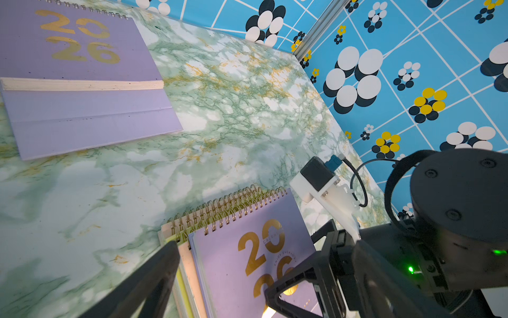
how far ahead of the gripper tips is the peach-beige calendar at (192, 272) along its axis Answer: 0.036 m
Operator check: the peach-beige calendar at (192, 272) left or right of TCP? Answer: Left
